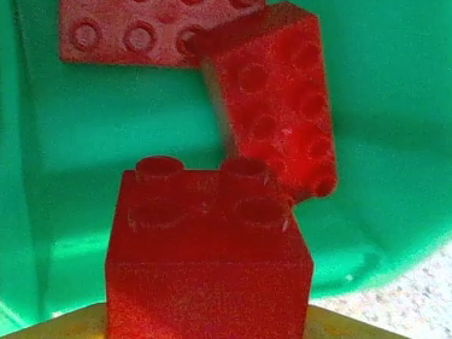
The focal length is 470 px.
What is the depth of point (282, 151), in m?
0.14
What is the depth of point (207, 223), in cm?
7.7
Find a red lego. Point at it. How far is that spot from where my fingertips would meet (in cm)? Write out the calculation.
Where the fingertips would meet: at (202, 329), depth: about 9.3 cm
Red lego: at (209, 263), depth: about 7.0 cm
Ahead = object depth - fingertip depth = 7.0 - 9.3 = -2.3 cm
Right of the fingertips: about 0.1 cm
Down from the fingertips: about -1.9 cm
Distance = sqrt(ahead^2 + right^2 + down^2) = sqrt((-2.3)^2 + 0.1^2 + (-1.9)^2) = 3.0 cm
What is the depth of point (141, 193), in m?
0.08
